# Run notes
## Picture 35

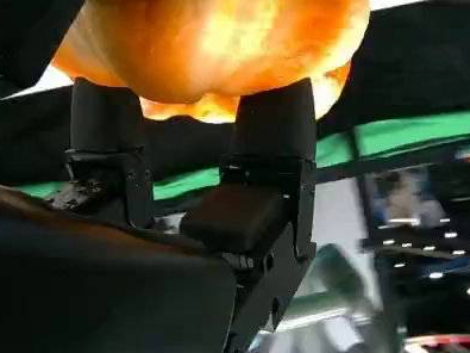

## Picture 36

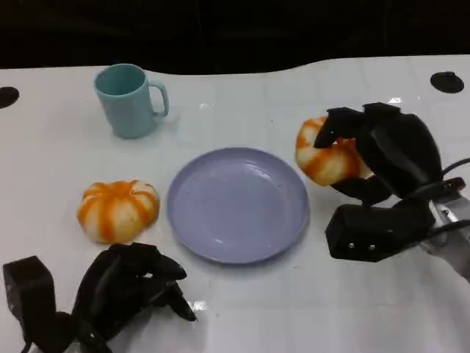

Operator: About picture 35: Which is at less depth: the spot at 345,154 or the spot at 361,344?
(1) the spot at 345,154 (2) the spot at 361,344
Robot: 1
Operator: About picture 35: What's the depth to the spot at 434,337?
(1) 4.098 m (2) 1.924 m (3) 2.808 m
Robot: 1
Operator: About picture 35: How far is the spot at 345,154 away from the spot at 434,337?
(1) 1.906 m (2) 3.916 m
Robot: 2
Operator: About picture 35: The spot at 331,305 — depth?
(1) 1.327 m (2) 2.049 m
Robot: 1
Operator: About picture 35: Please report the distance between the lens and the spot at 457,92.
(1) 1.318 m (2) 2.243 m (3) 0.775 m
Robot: 3
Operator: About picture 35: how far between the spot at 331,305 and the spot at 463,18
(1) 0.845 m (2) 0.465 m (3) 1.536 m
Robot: 1
